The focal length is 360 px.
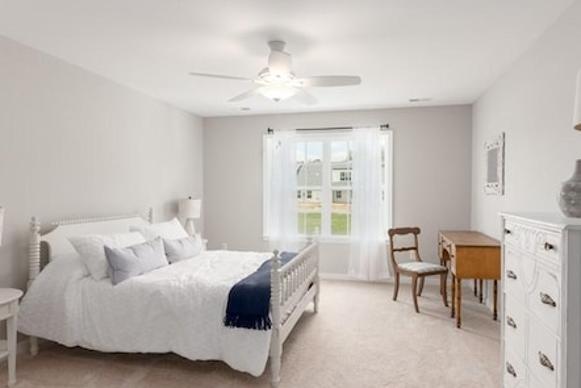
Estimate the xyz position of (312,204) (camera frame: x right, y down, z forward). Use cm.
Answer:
(35, 16, 550)

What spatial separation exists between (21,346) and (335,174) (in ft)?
13.1

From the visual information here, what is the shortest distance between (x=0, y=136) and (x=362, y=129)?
3.93 m

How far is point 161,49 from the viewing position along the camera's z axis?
10.0ft

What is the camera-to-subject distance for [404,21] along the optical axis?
2.43 metres

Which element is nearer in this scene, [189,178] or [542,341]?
[542,341]

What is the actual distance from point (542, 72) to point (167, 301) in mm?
3227

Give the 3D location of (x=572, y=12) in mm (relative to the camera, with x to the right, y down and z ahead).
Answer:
(1748, -1122, 2132)

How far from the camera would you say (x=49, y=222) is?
3.31 m

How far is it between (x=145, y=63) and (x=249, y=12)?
59.3 inches

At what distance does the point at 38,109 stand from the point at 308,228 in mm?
3552

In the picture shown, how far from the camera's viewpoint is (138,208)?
444 centimetres

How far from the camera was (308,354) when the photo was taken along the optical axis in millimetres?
2898

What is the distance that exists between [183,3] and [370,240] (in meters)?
3.76

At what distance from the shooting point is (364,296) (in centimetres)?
439

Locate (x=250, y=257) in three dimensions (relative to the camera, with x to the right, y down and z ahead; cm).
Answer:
(-40, 65, 372)

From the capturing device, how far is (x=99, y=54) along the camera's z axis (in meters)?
3.24

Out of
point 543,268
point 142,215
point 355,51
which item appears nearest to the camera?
point 543,268

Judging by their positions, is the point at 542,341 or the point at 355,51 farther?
the point at 355,51

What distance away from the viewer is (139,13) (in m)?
2.46

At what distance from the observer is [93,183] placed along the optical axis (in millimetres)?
3795

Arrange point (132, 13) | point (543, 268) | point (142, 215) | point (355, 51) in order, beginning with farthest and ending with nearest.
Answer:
point (142, 215) → point (355, 51) → point (132, 13) → point (543, 268)
